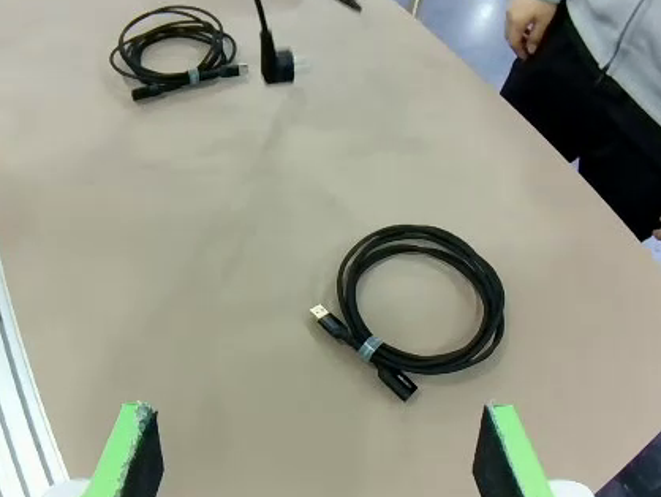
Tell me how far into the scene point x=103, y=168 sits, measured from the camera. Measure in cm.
54.8 centimetres

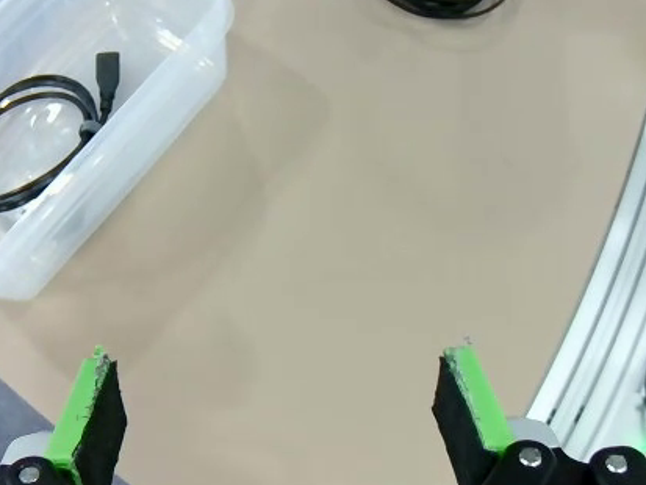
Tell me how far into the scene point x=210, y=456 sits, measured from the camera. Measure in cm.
41.8 centimetres

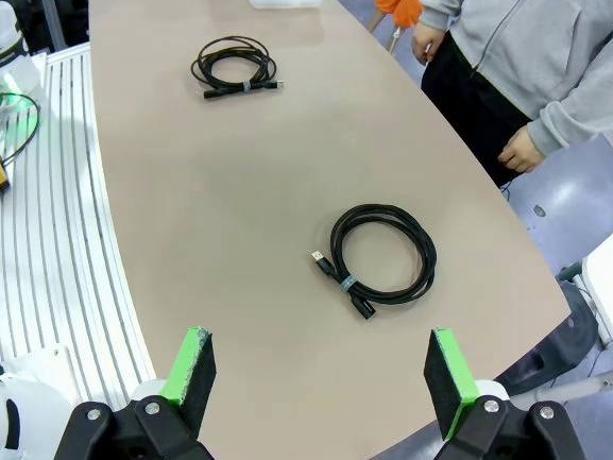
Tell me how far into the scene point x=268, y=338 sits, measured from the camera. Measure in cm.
43.7 centimetres

